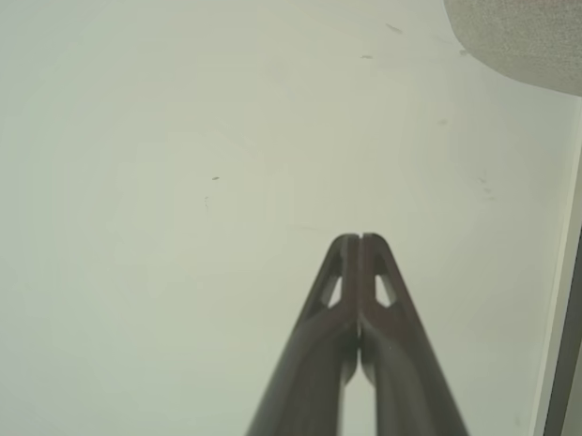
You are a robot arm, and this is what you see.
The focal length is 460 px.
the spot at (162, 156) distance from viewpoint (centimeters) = 64.2
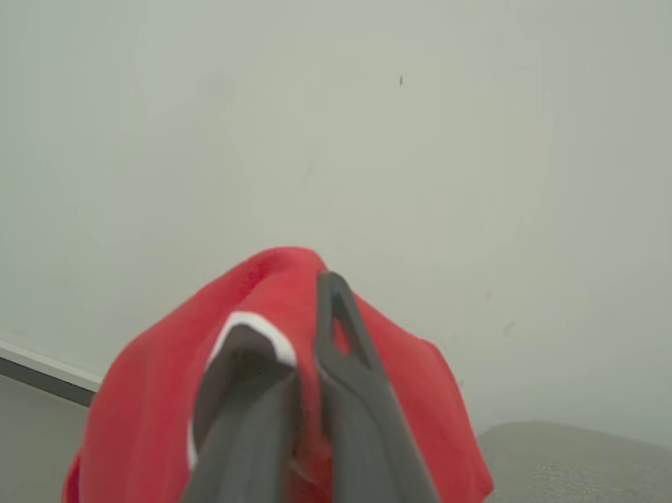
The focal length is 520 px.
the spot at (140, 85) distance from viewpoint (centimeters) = 62.9
